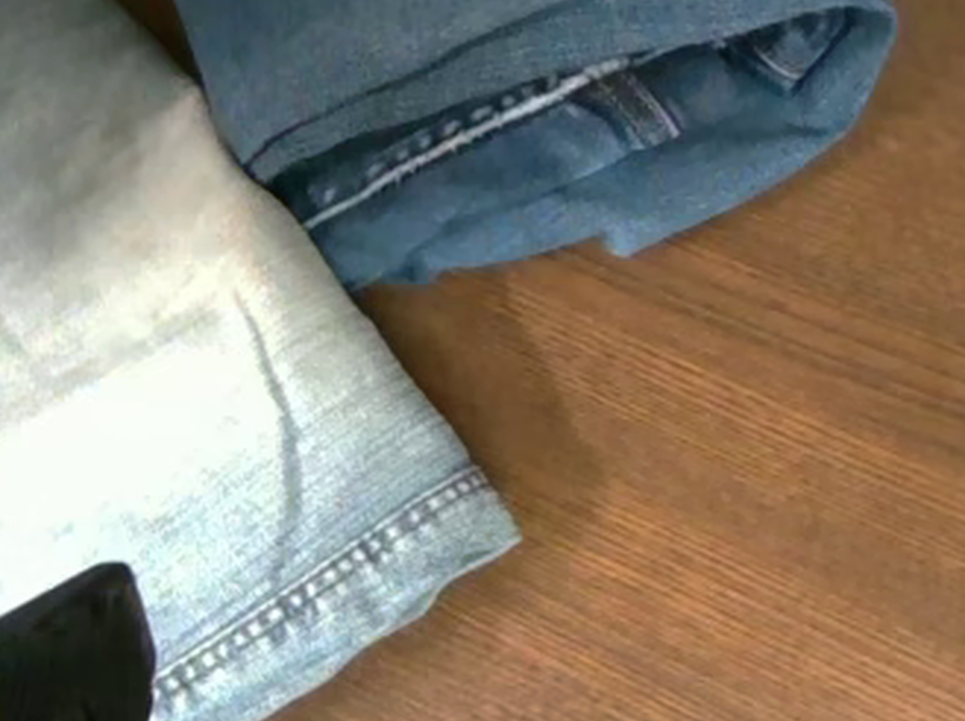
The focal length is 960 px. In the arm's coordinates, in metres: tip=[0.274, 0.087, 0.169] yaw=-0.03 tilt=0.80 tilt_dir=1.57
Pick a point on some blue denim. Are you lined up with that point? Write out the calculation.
Blue denim: at (535, 10)
Where the gripper would land if lowered vertically: (630, 614)
Gap right in the image ≈ -0.025 m
Gap up in the image ≈ 0.151 m
Image right, in the arm's axes = (cos(yaw), sin(yaw)) = (cos(-0.03), sin(-0.03)) = (1.000, -0.030)
Image up, in the arm's axes = (-sin(yaw), cos(yaw)) = (0.030, 1.000)
Move = gap right * image right + gap up * image up = -0.025 * (1.000, -0.030) + 0.151 * (0.030, 1.000) = (-0.020, 0.152) m
Target = tip + move = (0.274, 0.087) + (-0.020, 0.152) = (0.254, 0.239) m
Length of the move = sqrt((-0.020)^2 + 0.152^2) = 0.153 m
Lined up (within 0.02 m)? 0.153 >= 0.02, so no
